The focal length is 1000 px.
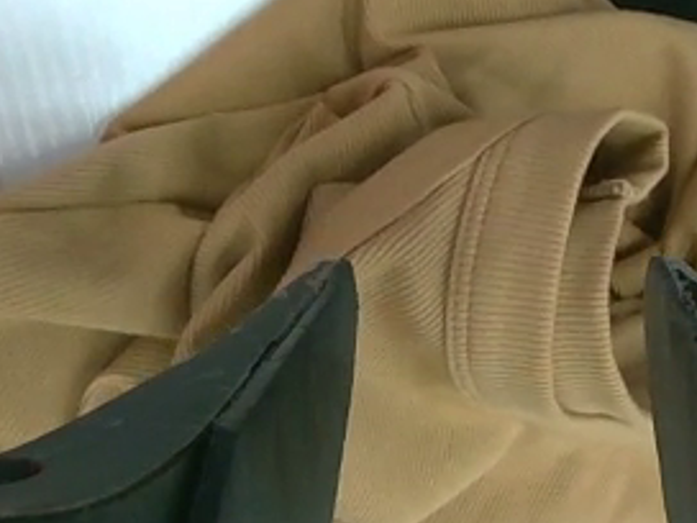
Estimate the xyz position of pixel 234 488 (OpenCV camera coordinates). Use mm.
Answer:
(-9, 19, 89)

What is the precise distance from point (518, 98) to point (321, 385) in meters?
0.17

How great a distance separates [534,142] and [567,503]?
0.394ft

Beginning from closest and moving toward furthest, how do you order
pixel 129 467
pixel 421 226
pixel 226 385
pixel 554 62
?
1. pixel 129 467
2. pixel 226 385
3. pixel 421 226
4. pixel 554 62

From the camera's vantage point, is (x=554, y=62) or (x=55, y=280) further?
(x=554, y=62)

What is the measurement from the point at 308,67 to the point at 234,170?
0.04 meters

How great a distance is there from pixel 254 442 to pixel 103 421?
13 millimetres

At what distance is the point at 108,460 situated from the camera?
0.08m

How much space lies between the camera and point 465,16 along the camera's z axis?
27.4 cm

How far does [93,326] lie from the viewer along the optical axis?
22.6 centimetres

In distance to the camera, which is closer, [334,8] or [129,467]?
[129,467]

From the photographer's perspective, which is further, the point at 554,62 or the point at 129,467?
the point at 554,62

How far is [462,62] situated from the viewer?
0.897 feet

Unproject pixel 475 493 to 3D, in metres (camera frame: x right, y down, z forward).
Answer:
(0.035, 0.062, 0.274)

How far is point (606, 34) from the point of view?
27.9 centimetres

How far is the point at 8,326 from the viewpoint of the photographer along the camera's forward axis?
0.731ft

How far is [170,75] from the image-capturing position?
0.877 feet

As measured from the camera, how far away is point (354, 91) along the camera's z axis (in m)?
0.26

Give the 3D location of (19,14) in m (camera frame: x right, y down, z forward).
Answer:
(-0.080, -0.061, 0.254)

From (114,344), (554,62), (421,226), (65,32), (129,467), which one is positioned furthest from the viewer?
(554,62)

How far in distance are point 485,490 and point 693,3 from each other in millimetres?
163

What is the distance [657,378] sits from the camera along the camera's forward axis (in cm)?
13.2

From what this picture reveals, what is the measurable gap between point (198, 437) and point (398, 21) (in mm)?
200
